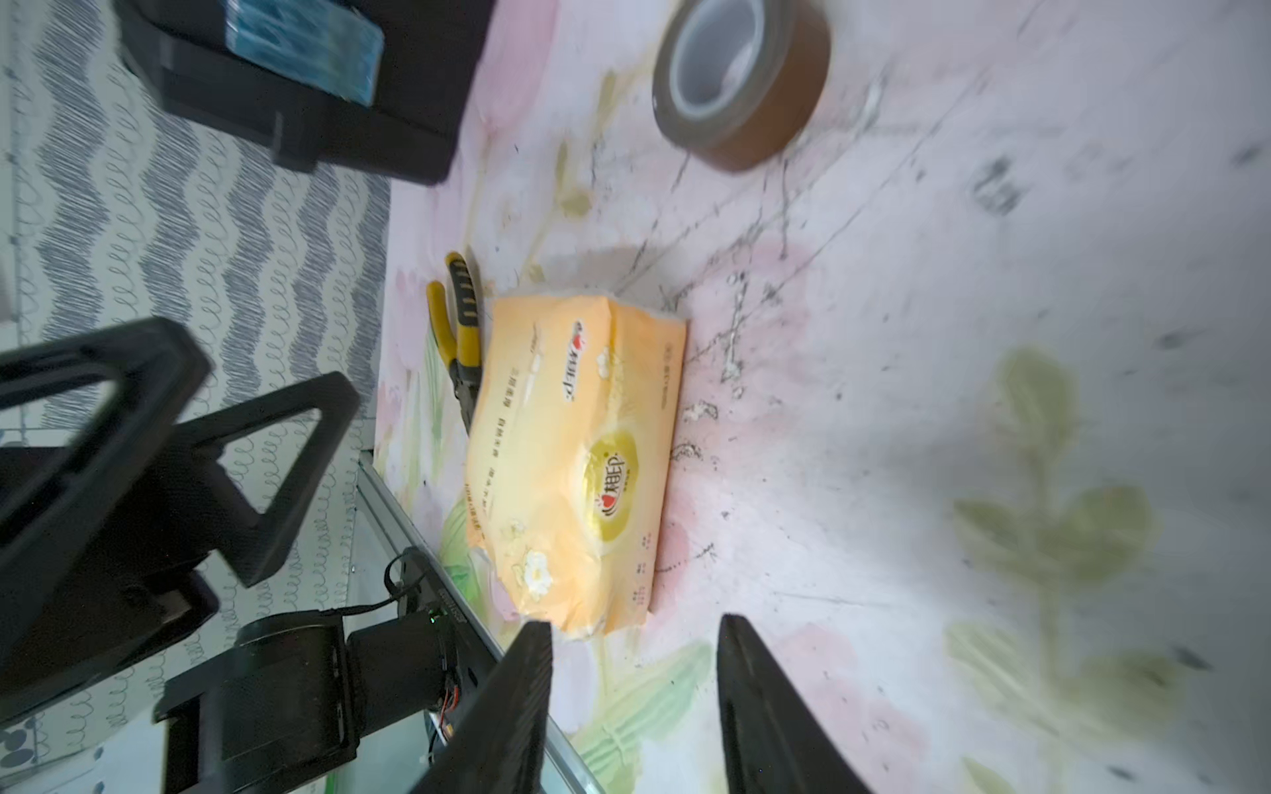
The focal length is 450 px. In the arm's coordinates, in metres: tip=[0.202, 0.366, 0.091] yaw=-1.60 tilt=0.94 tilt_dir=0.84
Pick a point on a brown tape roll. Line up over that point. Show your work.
Brown tape roll: at (743, 56)
Going straight down, the gripper lands at: (803, 564)
Offset right in the picture ≈ -0.001 m
Offset up in the picture ≈ 0.153 m
Picture right, in the arm's axes = (cos(yaw), sin(yaw)) = (cos(-1.60), sin(-1.60)) = (-0.029, -1.000)
Picture up, in the arm's axes = (-sin(yaw), cos(yaw)) = (1.000, -0.029)
Move = offset right * picture right + offset up * picture up = -0.001 * (-0.029, -1.000) + 0.153 * (1.000, -0.029) = (0.153, -0.003) m
Goal = tip + move = (0.202, 0.366) + (0.153, -0.003) = (0.355, 0.363) m
Distance to move = sqrt(0.153^2 + (-0.003)^2) = 0.153 m
Lined up to begin with (within 0.02 m)? 0.153 >= 0.02, so no
